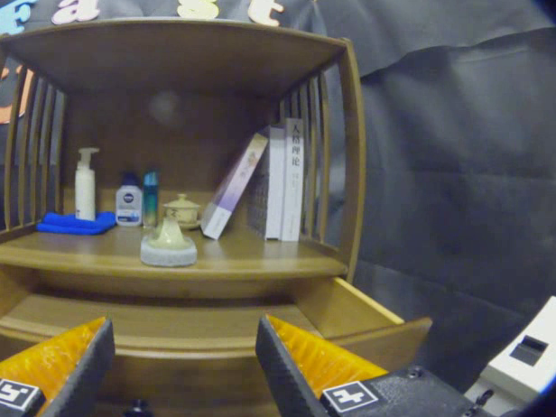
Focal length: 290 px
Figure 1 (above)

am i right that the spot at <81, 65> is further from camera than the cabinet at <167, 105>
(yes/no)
No
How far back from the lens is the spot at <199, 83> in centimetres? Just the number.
56.5
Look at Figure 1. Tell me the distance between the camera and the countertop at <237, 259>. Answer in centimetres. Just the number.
41.1
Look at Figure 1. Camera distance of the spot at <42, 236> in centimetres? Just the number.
38.4
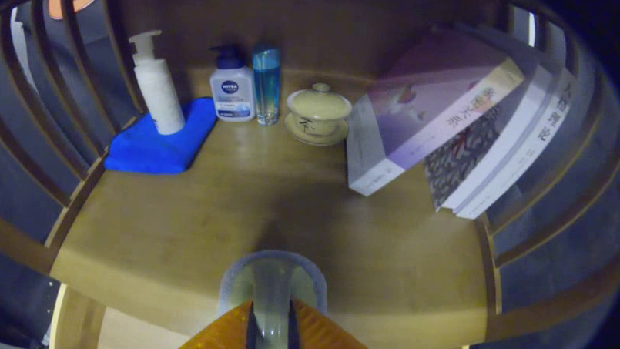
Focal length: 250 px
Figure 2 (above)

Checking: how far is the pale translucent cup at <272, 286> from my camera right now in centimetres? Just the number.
13.1
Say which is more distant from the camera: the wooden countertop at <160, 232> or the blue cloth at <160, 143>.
blue cloth
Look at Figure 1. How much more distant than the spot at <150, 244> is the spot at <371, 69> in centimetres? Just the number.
64.2
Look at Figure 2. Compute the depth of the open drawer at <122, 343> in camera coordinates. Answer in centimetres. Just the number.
18.5
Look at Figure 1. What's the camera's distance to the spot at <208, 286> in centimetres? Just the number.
46.2
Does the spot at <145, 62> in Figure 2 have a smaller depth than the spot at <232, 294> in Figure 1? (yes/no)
Yes
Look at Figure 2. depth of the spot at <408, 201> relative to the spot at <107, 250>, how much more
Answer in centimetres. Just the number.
9.4
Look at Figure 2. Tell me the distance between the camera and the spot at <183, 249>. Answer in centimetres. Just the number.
21.0
